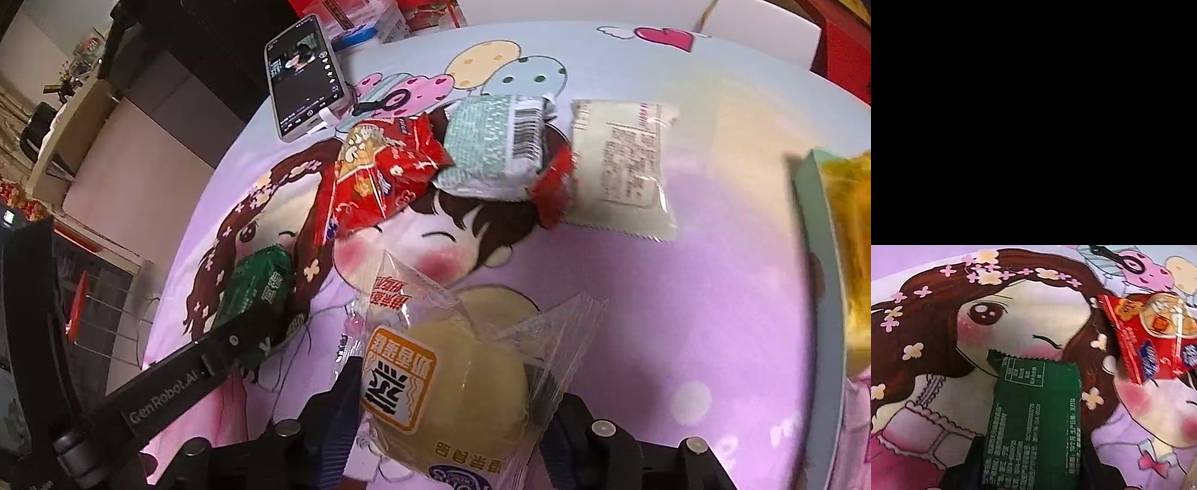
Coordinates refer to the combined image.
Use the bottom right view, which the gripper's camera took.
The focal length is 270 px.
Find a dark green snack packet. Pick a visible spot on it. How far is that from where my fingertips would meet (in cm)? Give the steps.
Where the fingertips would meet: pixel (1028, 446), depth ≈ 13.1 cm
Dark green snack packet: pixel (1035, 420), depth ≈ 11.1 cm
Forward = object depth − fingertip depth = 11.1 − 13.1 = -2.0 cm
Right of the fingertips ≈ 0.3 cm
Down from the fingertips ≈ -1.6 cm
Total distance = √(forward² + right² + down²) = √((-2.0)² + 0.3² + (-1.6)²) = 2.6 cm
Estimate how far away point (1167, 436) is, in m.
0.157
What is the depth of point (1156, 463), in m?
0.149
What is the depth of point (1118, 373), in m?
0.169
